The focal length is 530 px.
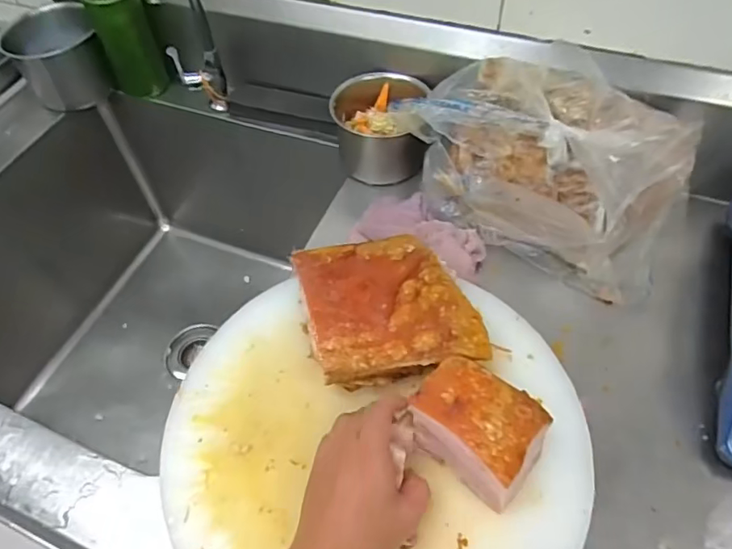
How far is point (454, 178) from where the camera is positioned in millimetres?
614

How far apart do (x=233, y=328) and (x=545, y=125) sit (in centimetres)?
39.9

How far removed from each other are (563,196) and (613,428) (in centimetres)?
25.9

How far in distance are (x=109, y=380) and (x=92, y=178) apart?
1.442ft

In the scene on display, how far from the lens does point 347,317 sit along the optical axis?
1.517ft

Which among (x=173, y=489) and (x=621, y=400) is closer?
(x=173, y=489)

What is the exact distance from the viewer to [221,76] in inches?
33.27

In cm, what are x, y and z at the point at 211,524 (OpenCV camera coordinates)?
(-12.1, 19.4, 41.1)

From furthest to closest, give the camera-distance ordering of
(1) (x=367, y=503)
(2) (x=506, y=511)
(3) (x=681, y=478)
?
(3) (x=681, y=478)
(2) (x=506, y=511)
(1) (x=367, y=503)

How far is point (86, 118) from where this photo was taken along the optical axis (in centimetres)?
106.9

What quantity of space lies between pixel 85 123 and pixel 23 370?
1.644 feet

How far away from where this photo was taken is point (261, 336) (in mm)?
509

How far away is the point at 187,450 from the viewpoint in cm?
44.9

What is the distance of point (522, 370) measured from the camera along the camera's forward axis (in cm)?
48.1

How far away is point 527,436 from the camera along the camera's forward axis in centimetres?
39.3

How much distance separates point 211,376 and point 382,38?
50.9cm

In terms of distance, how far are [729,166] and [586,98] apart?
263 mm

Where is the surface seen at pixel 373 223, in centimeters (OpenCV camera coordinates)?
(0.9, -6.6, 68.2)

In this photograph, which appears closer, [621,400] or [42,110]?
[621,400]

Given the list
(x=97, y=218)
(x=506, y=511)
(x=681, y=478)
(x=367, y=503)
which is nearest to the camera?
(x=367, y=503)

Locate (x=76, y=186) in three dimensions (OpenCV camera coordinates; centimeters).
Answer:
(-61.2, -18.5, 110.8)

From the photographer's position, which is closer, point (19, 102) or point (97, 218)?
point (19, 102)

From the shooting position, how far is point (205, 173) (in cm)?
120.9
